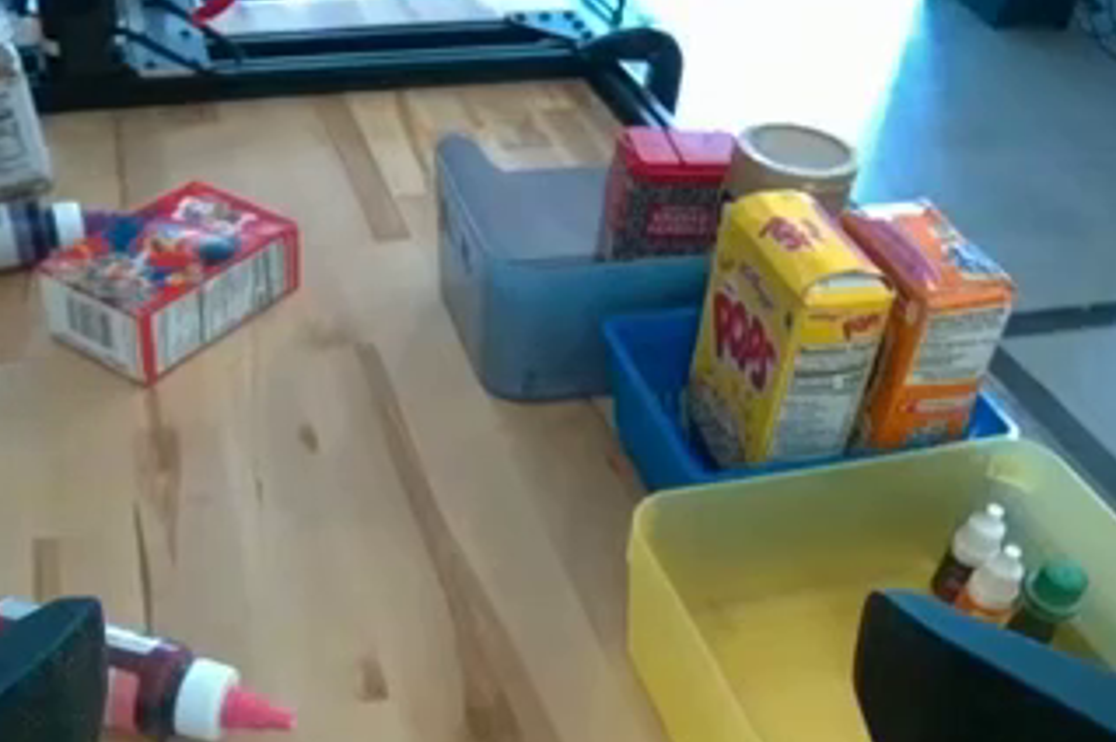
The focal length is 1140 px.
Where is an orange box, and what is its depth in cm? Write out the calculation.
Position in the image: (949, 281)
Opposite edges: (924, 206), (938, 443)
Span in pixels = sqrt((938 - 924)**2 + (443 - 206)**2) = 237 px
Real span ~ 9.7 cm
Depth = focal length * real span / span in pixels = 1140 * 9.7 / 237 = 46.7 cm
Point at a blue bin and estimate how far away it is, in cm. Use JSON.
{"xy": [655, 334], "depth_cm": 52.5}
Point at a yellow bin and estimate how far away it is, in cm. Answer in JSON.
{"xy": [764, 554], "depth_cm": 45.4}
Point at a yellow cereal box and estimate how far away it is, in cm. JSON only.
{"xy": [795, 295], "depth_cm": 42.8}
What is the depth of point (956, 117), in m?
2.834
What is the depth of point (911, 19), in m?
3.335
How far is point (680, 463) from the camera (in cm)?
45.7
